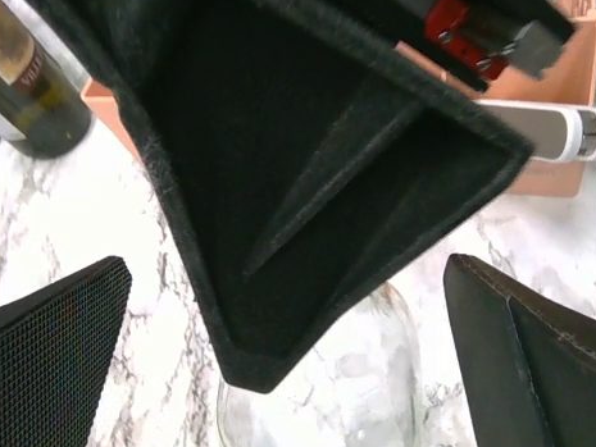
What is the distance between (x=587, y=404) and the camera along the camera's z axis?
79mm

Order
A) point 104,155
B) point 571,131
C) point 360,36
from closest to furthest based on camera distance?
point 360,36
point 571,131
point 104,155

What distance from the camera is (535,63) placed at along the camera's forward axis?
0.279 ft

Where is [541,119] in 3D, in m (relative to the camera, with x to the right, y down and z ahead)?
(0.130, -0.055, 0.289)

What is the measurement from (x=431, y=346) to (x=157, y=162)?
274 millimetres

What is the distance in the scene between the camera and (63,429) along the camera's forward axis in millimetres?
112

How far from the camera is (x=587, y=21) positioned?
298mm

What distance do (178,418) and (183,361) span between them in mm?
35

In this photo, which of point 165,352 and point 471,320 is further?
point 165,352

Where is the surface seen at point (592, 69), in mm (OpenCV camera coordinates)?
(164, -86, 299)

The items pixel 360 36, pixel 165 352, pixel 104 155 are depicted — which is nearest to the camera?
pixel 360 36

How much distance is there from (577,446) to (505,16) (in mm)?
65

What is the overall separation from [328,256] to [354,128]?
31 mm

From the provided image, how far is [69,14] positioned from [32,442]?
0.08 metres

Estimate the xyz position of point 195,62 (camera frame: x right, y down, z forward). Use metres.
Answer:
(-0.015, -0.023, 0.079)

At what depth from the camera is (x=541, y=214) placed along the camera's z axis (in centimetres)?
34.4

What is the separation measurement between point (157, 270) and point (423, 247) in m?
0.33

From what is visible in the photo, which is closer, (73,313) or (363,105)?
(363,105)

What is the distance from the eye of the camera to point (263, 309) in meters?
0.11

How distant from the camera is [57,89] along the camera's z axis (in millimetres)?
460

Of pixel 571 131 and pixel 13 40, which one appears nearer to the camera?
pixel 571 131

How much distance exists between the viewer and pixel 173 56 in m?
0.07

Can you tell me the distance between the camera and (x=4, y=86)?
1.376 feet
